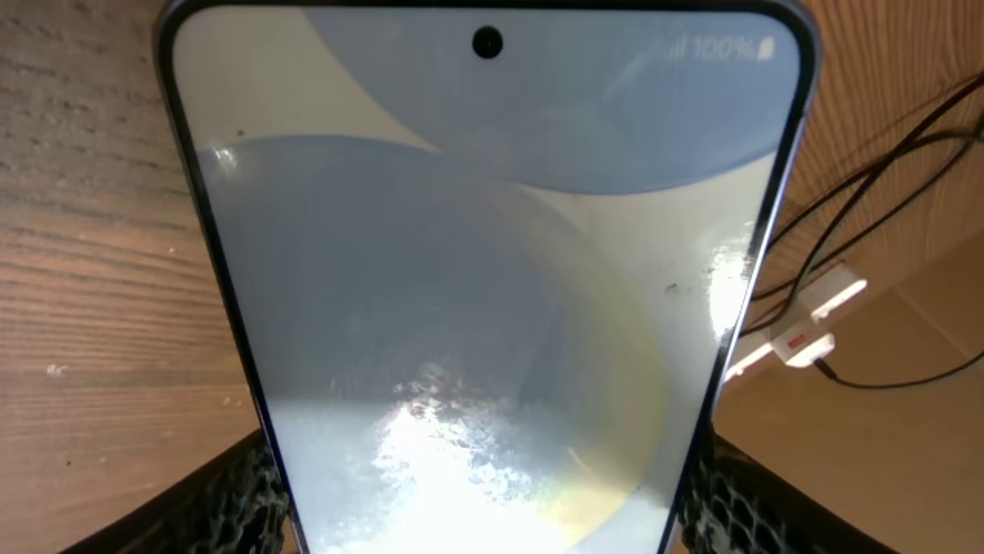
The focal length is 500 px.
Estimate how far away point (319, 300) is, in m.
0.072
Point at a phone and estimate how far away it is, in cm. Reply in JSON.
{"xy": [486, 170], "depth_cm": 6.3}
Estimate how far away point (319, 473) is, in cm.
8.8
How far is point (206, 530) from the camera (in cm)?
6.9
